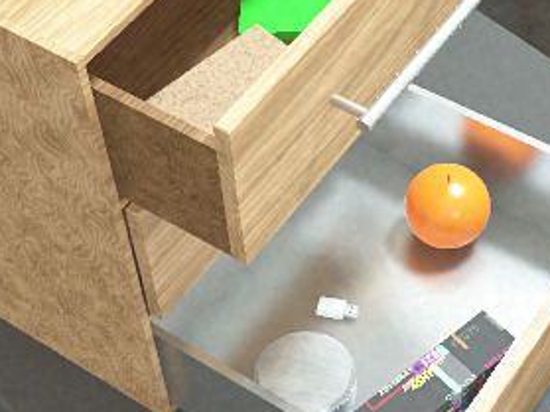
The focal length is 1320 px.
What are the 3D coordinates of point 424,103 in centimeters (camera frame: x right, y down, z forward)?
(13.6, -9.3, 119.2)

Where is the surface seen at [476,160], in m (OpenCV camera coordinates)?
(0.184, -0.042, 1.205)

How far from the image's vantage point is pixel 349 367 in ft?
3.591

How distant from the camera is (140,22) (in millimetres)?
1011

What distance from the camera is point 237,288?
3.920 ft

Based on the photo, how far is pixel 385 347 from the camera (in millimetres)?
1145

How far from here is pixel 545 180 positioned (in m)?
1.165

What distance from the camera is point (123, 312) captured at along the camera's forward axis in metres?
1.017

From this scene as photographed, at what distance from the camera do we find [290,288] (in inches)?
46.89

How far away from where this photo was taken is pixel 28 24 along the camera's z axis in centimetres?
81.5

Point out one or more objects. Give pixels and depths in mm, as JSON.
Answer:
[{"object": "can", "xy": [310, 375], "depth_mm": 1092}, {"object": "box", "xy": [430, 391], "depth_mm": 1072}]
